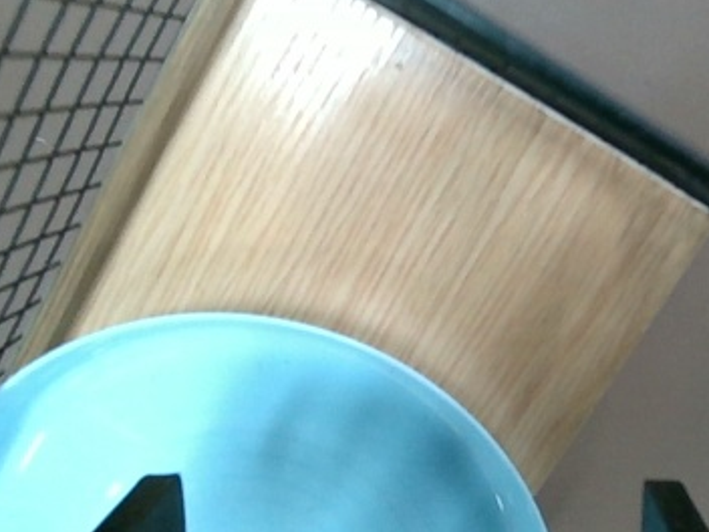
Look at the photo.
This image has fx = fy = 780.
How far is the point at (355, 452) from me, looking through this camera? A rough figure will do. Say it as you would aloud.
twenty-three centimetres
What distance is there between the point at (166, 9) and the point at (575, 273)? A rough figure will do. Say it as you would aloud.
twenty-five centimetres
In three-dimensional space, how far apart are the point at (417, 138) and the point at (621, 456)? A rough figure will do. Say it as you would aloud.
twenty-six centimetres
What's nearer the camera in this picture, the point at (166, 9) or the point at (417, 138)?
the point at (417, 138)
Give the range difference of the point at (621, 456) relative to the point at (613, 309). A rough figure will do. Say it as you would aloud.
eighteen centimetres
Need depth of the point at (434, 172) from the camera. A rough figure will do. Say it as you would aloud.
twenty-one centimetres
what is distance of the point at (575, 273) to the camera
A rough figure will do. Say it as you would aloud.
twenty-one centimetres
